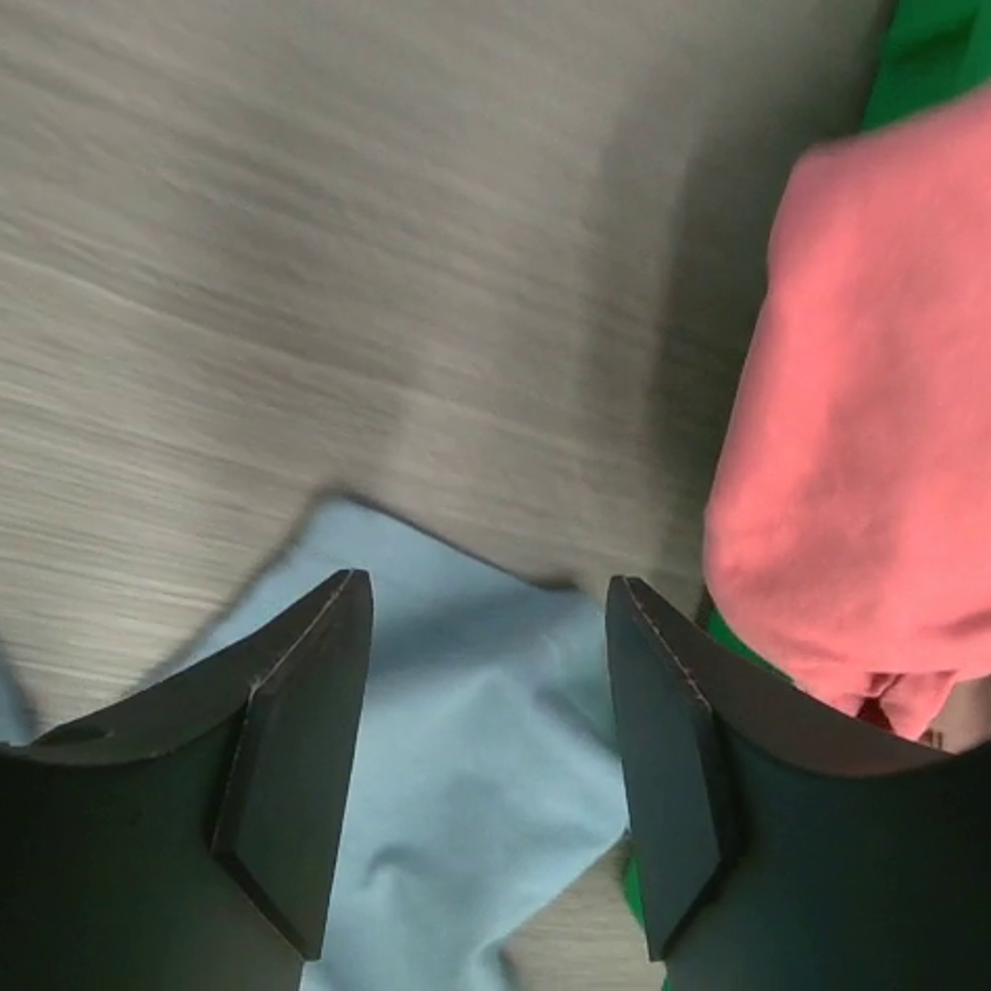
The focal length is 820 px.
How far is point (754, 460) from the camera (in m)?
0.199
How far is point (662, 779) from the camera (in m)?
0.097
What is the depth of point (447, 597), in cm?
24.7
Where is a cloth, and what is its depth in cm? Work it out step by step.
Location: (935, 516)
Endpoints: (934, 111), (934, 714)
Apparent size = 714 - 111 = 603 px
Real size ≈ 14.5 cm
Distance from the camera = focal length * real size / apparent size = 820 * 14.5 / 603 = 19.7 cm
